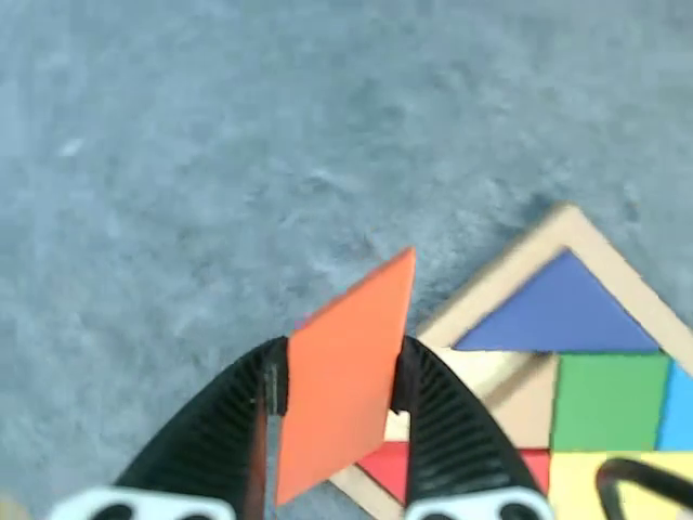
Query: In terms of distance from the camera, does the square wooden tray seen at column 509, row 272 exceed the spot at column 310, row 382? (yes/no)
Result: yes
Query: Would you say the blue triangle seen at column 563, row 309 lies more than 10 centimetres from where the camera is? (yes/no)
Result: yes
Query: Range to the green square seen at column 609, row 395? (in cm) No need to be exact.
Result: Around 16 centimetres.
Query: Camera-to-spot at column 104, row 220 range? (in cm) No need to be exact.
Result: The camera is 16 centimetres from the spot at column 104, row 220.
